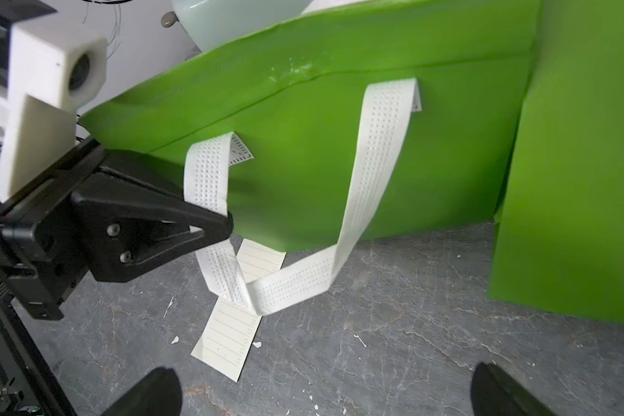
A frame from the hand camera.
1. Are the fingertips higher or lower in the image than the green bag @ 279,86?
Lower
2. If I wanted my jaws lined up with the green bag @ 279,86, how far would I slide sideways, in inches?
Left by 1.0 inches
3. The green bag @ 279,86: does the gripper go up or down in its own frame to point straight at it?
Up
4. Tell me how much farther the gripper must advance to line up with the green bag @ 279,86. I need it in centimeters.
~10.7 centimeters
